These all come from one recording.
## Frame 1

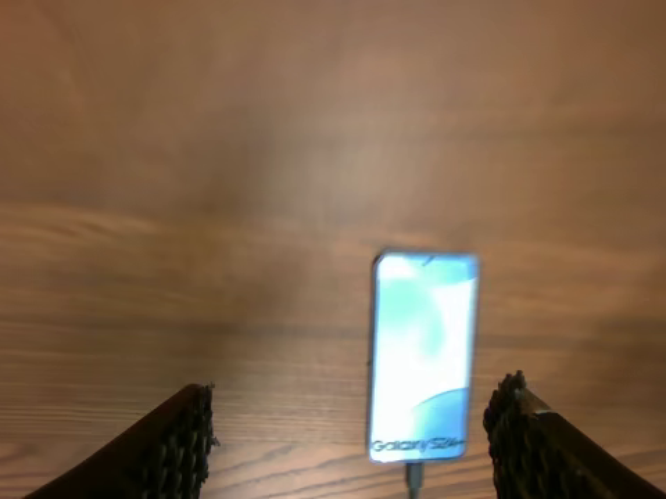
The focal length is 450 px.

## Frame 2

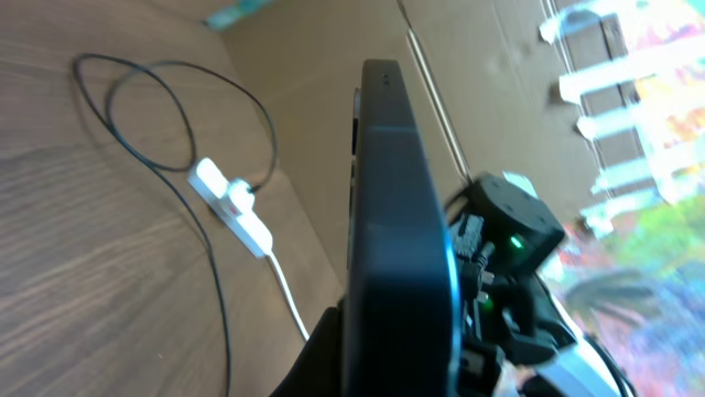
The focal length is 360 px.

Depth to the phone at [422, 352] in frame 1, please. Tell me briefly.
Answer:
It's roughly 33.1 centimetres from the lens.
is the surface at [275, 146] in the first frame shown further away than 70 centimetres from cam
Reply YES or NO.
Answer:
NO
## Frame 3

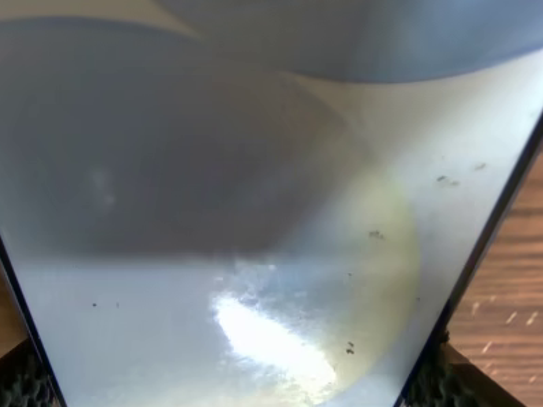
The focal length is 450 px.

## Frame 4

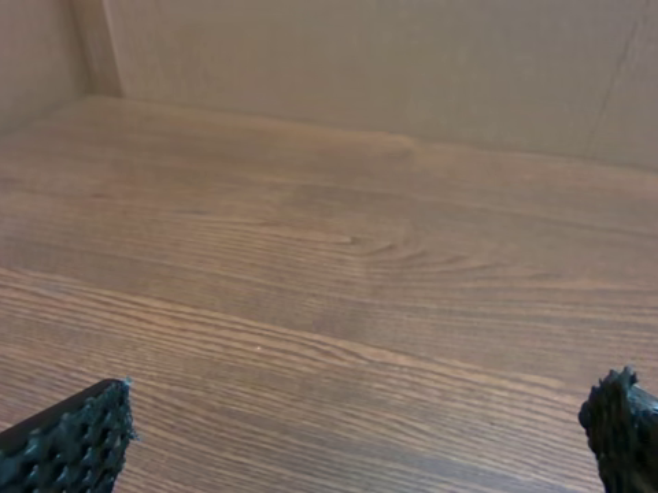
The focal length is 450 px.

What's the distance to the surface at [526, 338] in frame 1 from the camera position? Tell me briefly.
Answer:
Depth: 35.0 centimetres.
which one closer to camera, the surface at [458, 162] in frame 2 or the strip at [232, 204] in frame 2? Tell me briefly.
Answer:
That's the strip at [232, 204] in frame 2.
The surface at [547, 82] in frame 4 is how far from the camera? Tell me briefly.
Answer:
52.7 centimetres or so.
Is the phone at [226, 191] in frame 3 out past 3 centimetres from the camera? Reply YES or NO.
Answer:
YES
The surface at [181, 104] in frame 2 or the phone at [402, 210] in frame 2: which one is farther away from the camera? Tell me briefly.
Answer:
The surface at [181, 104] in frame 2.
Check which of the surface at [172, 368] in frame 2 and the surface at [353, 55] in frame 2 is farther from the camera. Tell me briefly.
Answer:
The surface at [353, 55] in frame 2 is further.
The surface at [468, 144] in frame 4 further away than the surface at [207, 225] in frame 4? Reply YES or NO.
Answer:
YES
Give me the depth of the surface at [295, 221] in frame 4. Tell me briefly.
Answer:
Around 43.2 centimetres.
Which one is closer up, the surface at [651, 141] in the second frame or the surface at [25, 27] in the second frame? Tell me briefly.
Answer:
The surface at [25, 27] in the second frame, by the look of it.
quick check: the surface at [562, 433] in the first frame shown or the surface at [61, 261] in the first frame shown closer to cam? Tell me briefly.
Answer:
The surface at [562, 433] in the first frame shown is in front.
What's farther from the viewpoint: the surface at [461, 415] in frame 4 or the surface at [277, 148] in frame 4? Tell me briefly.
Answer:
The surface at [277, 148] in frame 4 is the more distant one.
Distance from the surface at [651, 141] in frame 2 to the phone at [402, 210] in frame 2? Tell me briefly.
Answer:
It comes to 105.7 centimetres.
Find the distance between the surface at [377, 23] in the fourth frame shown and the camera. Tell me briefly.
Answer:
The camera is 54.1 centimetres from the surface at [377, 23] in the fourth frame shown.
